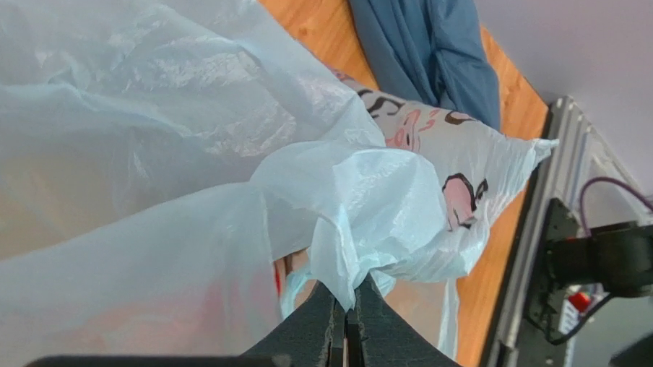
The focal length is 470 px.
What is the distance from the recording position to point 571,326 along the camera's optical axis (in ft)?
2.025

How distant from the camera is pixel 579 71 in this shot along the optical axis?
0.731 metres

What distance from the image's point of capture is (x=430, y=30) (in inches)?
20.41

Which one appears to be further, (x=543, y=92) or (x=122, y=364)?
(x=543, y=92)

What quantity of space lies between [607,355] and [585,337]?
0.067 meters

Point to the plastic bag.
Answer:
(97, 144)

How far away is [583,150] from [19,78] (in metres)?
0.768

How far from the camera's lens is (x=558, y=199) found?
66.4 cm

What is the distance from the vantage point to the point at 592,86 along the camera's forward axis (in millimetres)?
738

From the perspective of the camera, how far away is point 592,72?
72.1 cm

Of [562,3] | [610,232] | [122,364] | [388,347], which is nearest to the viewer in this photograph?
[122,364]

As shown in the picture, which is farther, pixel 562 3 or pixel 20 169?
pixel 562 3

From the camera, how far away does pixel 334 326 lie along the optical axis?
9.3cm

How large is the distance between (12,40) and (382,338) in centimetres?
29.4

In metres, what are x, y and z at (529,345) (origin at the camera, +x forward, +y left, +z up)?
(0.560, -0.253, -0.202)

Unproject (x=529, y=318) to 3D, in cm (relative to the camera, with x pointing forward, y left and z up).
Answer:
(56.8, -25.7, -17.0)

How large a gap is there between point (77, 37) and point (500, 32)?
2.102 ft

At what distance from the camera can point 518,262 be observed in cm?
58.8
